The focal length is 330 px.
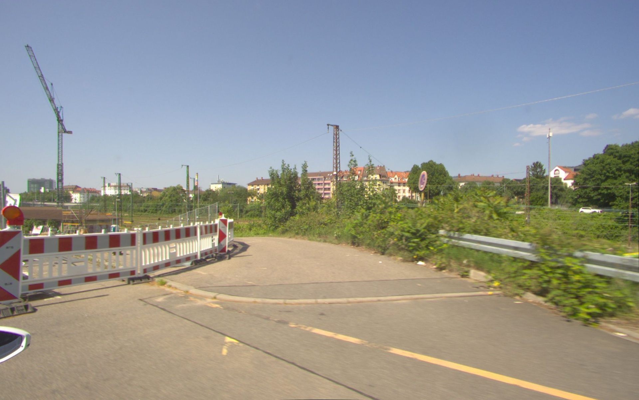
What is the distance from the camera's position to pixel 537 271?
5.07 metres

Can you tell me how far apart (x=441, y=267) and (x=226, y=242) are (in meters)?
6.20

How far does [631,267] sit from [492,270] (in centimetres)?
220

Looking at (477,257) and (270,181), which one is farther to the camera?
(270,181)

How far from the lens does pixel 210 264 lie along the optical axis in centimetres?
892

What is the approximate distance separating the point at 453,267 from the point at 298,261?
4.10 m

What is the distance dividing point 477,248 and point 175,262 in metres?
7.15

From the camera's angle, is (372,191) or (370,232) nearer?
(370,232)

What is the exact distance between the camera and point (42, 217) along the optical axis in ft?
244

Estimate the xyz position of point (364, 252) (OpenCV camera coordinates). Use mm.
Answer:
(1484, 1498, 10961)

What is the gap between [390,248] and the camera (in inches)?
391

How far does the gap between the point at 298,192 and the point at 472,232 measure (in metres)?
17.3

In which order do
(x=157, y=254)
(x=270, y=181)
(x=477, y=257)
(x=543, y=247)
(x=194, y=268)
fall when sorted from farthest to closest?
(x=270, y=181), (x=157, y=254), (x=194, y=268), (x=477, y=257), (x=543, y=247)

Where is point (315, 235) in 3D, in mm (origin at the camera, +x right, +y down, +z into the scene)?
(-222, 1401, 16149)

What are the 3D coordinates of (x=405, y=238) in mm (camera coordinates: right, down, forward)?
(2475, 904, 9482)

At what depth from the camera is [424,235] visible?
8705mm

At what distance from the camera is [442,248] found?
7900mm

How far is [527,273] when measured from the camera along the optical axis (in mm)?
5751

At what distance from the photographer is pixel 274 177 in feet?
82.7

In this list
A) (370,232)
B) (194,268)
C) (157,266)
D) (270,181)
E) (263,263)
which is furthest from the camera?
(270,181)

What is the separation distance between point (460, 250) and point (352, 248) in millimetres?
5061

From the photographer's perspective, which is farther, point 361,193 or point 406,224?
point 361,193

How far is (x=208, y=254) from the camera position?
972cm
